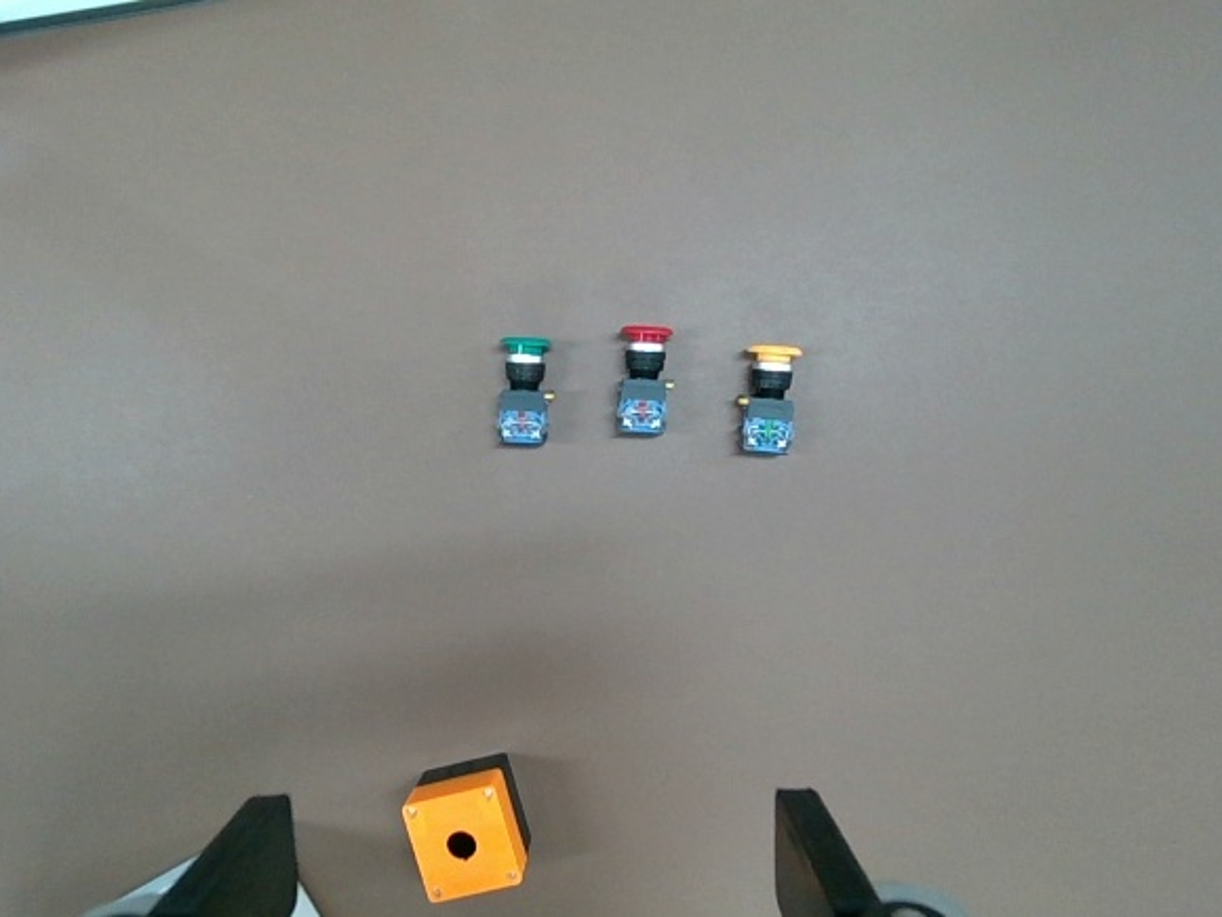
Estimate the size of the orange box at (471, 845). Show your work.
Physical size: about 9.6 cm
Edges: (449, 765), (484, 891)
Apparent size = sqrt((484 - 449)^2 + (891 - 765)^2) = 131 px
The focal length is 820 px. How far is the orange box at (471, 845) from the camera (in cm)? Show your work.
Depth = focal length * physical size / apparent size = 820 * 9.6 / 131 = 60.1 cm
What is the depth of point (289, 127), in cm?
60.7
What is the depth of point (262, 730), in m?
0.657
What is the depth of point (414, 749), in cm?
65.2
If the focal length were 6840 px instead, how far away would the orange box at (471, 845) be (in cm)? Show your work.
Depth = focal length * physical size / apparent size = 6840 * 9.6 / 131 = 501.3 cm
